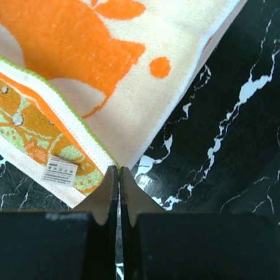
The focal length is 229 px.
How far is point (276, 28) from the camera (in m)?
0.174
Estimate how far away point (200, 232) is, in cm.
3.2
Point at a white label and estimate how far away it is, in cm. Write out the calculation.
Location: (60, 170)
Edges: (45, 167), (74, 177)
Size in the image = sqrt((74 - 45)**2 + (177 - 167)**2) = 31 px
Actual size ~ 3.0 cm
Depth = focal length * actual size / size in the image = 229 * 3.0 / 31 = 22.2 cm
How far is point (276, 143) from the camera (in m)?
0.185
